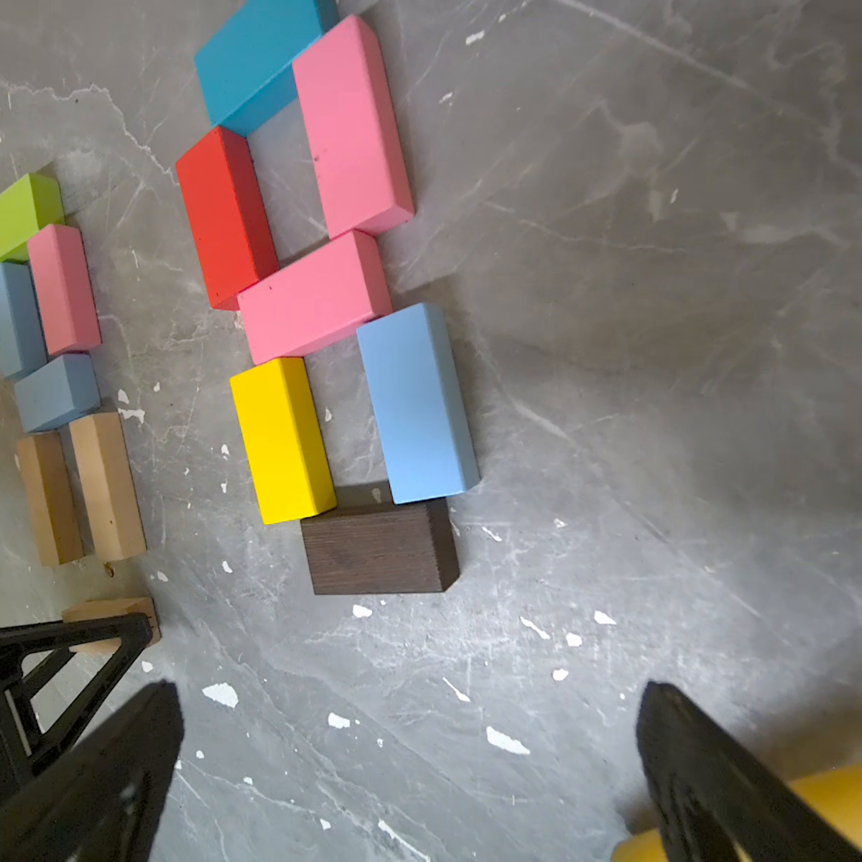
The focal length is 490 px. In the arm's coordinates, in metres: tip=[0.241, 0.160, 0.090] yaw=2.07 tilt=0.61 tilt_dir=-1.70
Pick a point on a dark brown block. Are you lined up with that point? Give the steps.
Dark brown block: at (376, 549)
Where the gripper would land if it went straight down: (521, 566)
Error right in the picture ≈ -0.049 m
Error up in the picture ≈ 0.002 m
Picture right, in the arm's axes = (cos(yaw), sin(yaw)) = (cos(2.07), sin(2.07)) = (-0.479, 0.878)
Picture up, in the arm's axes = (-sin(yaw), cos(yaw)) = (-0.878, -0.479)
Move = error right * picture right + error up * picture up = -0.049 * (-0.479, 0.878) + 0.002 * (-0.878, -0.479) = (0.022, -0.044) m
Target = tip + move = (0.241, 0.160) + (0.022, -0.044) = (0.263, 0.116) m
Distance to move = sqrt(0.022^2 + (-0.044)^2) = 0.049 m
Lined up (within 0.02 m)? 0.049 >= 0.02, so no
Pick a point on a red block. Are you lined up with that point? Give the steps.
Red block: at (218, 181)
Where the gripper would land if it went straight down: (521, 566)
Error right in the picture ≈ -0.121 m
Error up in the picture ≈ 0.132 m
Picture right, in the arm's axes = (cos(yaw), sin(yaw)) = (cos(2.07), sin(2.07)) = (-0.479, 0.878)
Picture up, in the arm's axes = (-sin(yaw), cos(yaw)) = (-0.878, -0.479)
Move = error right * picture right + error up * picture up = -0.121 * (-0.479, 0.878) + 0.132 * (-0.878, -0.479) = (-0.058, -0.169) m
Target = tip + move = (0.241, 0.160) + (-0.058, -0.169) = (0.183, -0.009) m
Distance to move = sqrt((-0.058)^2 + (-0.169)^2) = 0.179 m
Lined up (within 0.02 m)? 0.179 >= 0.02, so no
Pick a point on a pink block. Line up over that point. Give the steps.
Pink block: at (337, 70)
Where the gripper would land if it went straight down: (521, 566)
Error right in the picture ≈ -0.062 m
Error up in the picture ≈ 0.156 m
Picture right, in the arm's axes = (cos(yaw), sin(yaw)) = (cos(2.07), sin(2.07)) = (-0.479, 0.878)
Picture up, in the arm's axes = (-sin(yaw), cos(yaw)) = (-0.878, -0.479)
Move = error right * picture right + error up * picture up = -0.062 * (-0.479, 0.878) + 0.156 * (-0.878, -0.479) = (-0.107, -0.129) m
Target = tip + move = (0.241, 0.160) + (-0.107, -0.129) = (0.134, 0.031) m
Distance to move = sqrt((-0.107)^2 + (-0.129)^2) = 0.168 m
Lined up already (within 0.02 m)? 0.168 >= 0.02, so no
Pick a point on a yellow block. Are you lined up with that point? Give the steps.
Yellow block: at (271, 393)
Where the gripper would land if it went straight down: (521, 566)
Error right in the picture ≈ -0.097 m
Error up in the picture ≈ 0.054 m
Picture right, in the arm's axes = (cos(yaw), sin(yaw)) = (cos(2.07), sin(2.07)) = (-0.479, 0.878)
Picture up, in the arm's axes = (-sin(yaw), cos(yaw)) = (-0.878, -0.479)
Move = error right * picture right + error up * picture up = -0.097 * (-0.479, 0.878) + 0.054 * (-0.878, -0.479) = (-0.001, -0.111) m
Target = tip + move = (0.241, 0.160) + (-0.001, -0.111) = (0.240, 0.049) m
Distance to move = sqrt((-0.001)^2 + (-0.111)^2) = 0.111 m
Lined up (within 0.02 m)? 0.111 >= 0.02, so no
